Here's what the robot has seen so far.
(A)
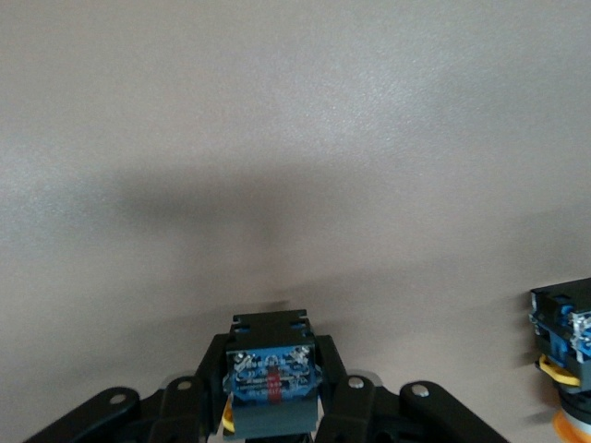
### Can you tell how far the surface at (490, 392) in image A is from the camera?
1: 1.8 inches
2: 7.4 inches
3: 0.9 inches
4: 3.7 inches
2

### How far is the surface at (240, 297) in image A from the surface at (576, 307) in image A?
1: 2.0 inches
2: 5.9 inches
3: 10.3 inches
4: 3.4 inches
2

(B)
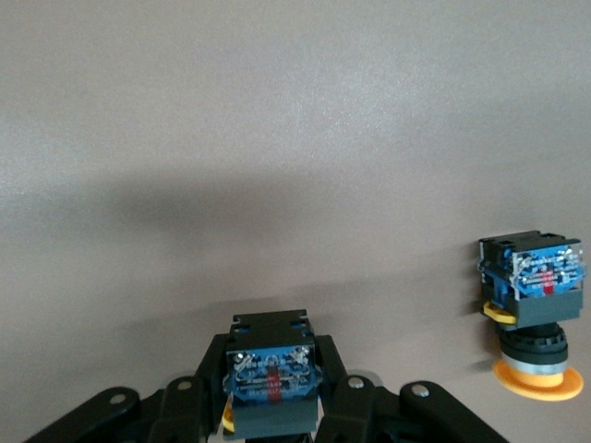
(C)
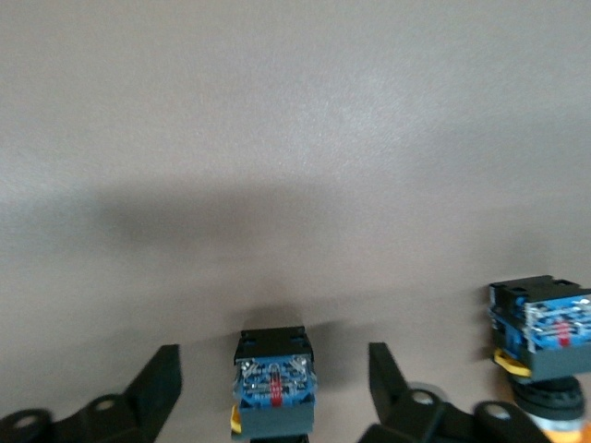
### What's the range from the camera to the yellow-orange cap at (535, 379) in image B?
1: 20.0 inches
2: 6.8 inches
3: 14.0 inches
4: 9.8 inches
2

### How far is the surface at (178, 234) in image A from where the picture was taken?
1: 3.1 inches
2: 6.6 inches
2

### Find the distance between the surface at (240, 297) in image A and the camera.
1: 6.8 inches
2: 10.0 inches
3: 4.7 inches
1

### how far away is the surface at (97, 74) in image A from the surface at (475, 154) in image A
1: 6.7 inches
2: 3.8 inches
1

